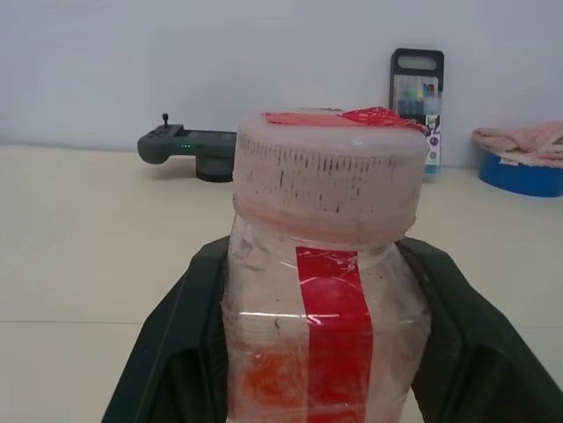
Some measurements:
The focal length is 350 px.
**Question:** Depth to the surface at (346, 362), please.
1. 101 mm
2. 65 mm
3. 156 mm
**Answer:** 2

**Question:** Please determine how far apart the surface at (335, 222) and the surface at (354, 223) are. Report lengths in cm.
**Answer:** 0.4 cm.

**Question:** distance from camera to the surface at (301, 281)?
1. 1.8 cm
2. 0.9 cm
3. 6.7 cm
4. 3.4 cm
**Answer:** 3

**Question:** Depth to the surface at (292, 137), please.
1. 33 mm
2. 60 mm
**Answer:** 2

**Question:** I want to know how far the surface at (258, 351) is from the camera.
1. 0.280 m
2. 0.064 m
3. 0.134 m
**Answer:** 2

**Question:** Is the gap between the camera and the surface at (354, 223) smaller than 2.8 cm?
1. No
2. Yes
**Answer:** 1

